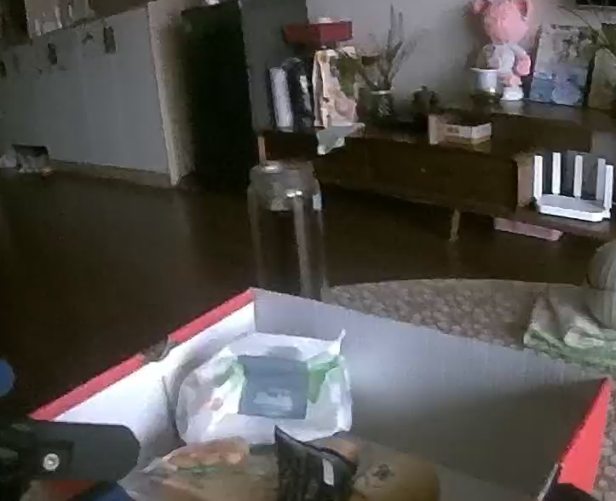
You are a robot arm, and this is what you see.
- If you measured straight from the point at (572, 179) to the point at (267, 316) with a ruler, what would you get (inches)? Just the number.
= 66.6
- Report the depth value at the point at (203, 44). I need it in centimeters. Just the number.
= 276.2
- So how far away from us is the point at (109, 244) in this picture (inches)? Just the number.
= 105.3
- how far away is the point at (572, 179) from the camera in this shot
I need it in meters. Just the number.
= 1.910
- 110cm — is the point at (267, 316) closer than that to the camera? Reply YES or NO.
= YES
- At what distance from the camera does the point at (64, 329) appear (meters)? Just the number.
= 1.977
